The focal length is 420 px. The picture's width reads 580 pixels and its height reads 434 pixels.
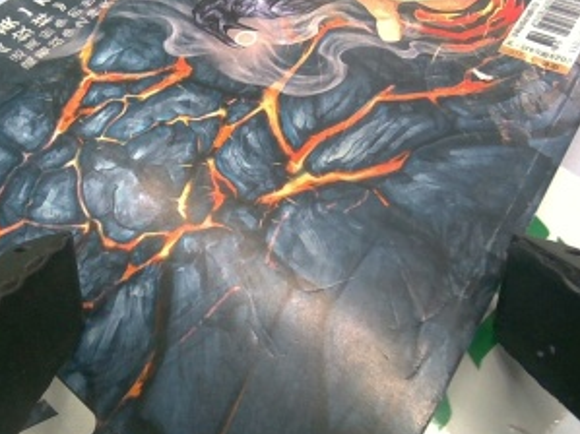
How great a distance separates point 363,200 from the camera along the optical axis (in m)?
0.096

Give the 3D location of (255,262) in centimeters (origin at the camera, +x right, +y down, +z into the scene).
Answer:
(-0.7, 1.0, 8.8)

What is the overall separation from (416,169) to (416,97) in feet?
0.072

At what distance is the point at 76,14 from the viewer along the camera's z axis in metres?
0.141

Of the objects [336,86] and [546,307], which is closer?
[546,307]

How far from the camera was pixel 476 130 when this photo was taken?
113 millimetres

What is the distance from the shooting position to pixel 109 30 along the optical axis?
13.1 centimetres

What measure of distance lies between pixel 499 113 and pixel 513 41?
0.104 ft

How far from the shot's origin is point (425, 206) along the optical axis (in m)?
0.095

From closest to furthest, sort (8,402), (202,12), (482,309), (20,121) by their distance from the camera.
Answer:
(8,402), (482,309), (20,121), (202,12)

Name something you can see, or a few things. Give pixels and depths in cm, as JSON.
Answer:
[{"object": "cover", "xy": [247, 214], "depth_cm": 9.4}]

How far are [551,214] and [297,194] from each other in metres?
0.067

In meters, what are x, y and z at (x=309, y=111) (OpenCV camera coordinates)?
(0.005, -0.029, 0.118)

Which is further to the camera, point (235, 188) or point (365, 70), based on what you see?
point (365, 70)

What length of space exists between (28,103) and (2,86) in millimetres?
15

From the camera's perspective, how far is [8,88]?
0.116 metres

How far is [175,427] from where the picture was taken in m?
0.073

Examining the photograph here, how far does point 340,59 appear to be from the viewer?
0.130m
